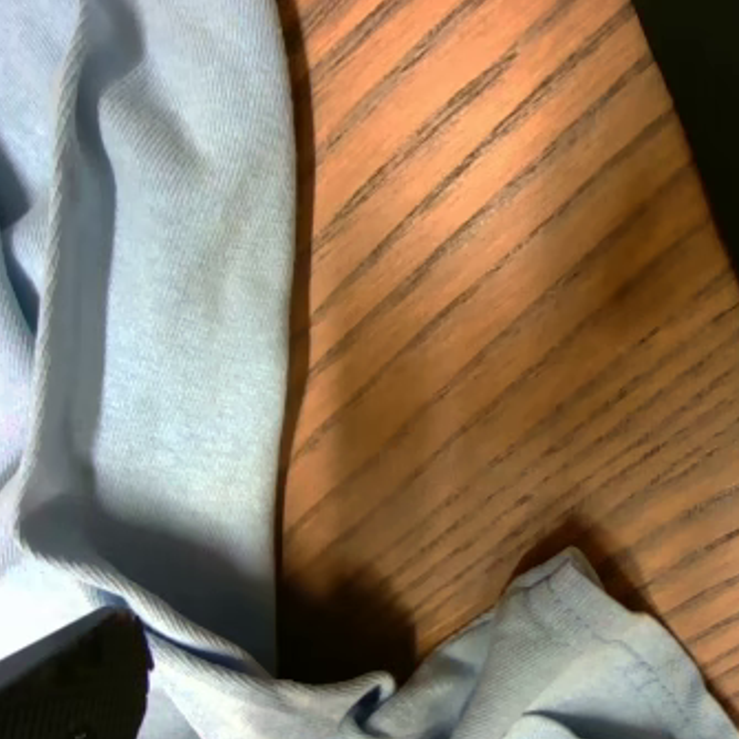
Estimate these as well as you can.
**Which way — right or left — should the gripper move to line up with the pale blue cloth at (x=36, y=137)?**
left

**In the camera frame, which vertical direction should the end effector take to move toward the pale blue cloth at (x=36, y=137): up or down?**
up

